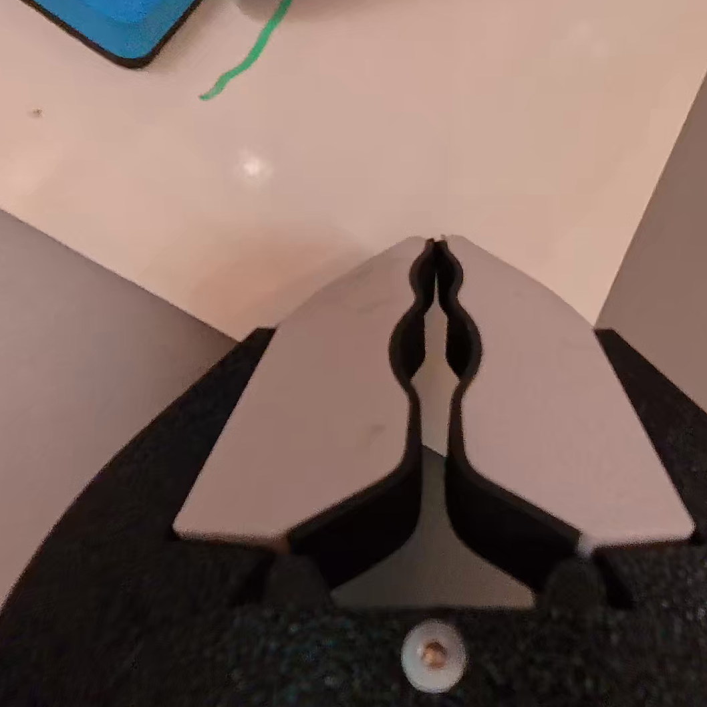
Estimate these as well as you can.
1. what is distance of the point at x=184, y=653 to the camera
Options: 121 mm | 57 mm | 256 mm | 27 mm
57 mm
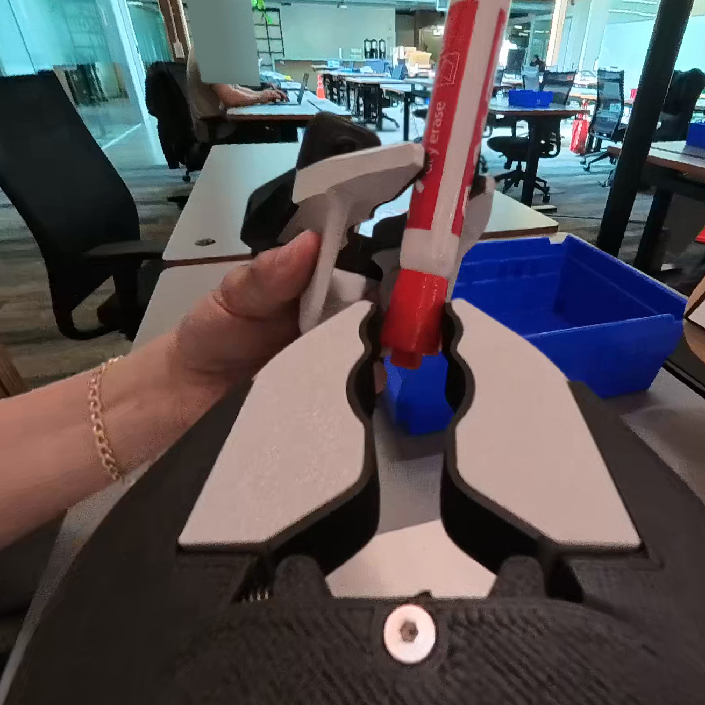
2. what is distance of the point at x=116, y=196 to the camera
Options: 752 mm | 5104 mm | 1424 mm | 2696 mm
1424 mm
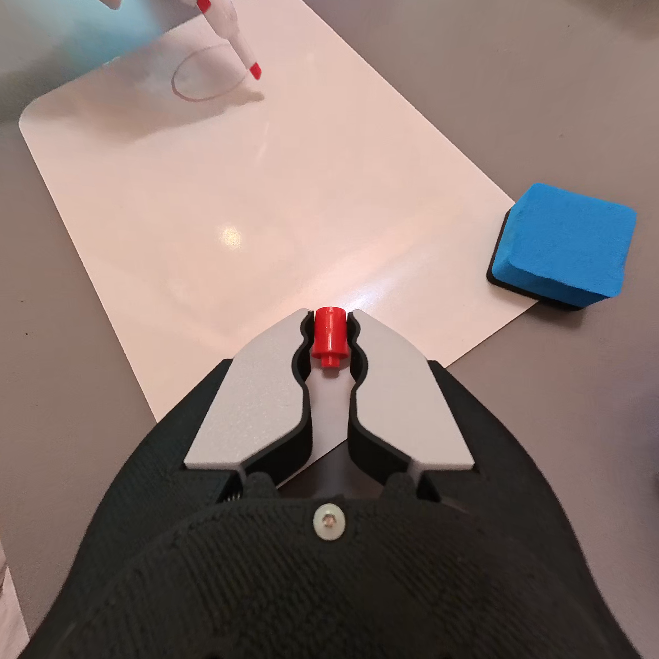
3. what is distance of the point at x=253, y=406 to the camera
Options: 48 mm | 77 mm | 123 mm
77 mm
